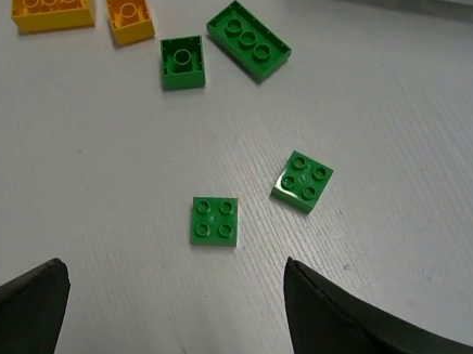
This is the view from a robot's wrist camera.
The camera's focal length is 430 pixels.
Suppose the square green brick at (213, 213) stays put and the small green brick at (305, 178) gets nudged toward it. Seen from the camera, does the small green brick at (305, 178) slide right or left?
Left.
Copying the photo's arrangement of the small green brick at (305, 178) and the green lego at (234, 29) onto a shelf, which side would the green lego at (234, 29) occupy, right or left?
Left.
